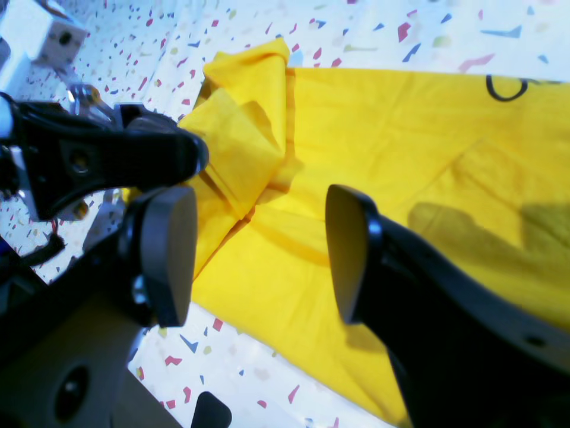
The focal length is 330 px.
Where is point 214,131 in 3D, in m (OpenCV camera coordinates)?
(-0.054, -0.062, 0.243)

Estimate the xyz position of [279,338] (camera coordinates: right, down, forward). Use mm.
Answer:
(-4, 94, 246)

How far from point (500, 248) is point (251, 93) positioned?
0.222m

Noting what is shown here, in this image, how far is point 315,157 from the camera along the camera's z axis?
26.6cm

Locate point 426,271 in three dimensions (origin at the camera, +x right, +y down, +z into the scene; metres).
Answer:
(0.029, 0.012, 0.071)

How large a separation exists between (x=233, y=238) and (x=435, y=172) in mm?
161

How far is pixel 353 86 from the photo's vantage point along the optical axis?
10.48 inches

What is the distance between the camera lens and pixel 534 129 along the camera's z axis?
0.200 meters

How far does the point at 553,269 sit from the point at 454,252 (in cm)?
4.5

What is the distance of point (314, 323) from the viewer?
0.237 m

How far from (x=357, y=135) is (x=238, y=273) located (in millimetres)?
144

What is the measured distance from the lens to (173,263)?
84mm

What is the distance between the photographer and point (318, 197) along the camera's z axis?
0.828ft

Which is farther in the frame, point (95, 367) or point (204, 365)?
point (204, 365)

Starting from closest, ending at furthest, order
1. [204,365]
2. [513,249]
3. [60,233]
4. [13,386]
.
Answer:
[13,386] < [513,249] < [204,365] < [60,233]

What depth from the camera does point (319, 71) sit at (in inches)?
11.15

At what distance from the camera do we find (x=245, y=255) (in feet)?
0.884

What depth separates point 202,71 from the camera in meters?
0.354

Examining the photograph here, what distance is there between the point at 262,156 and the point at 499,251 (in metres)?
0.164

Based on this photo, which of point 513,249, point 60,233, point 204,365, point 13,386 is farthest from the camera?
point 60,233

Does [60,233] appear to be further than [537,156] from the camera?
Yes

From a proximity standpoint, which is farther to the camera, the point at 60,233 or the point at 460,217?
the point at 60,233

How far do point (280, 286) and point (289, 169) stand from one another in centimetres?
9.4
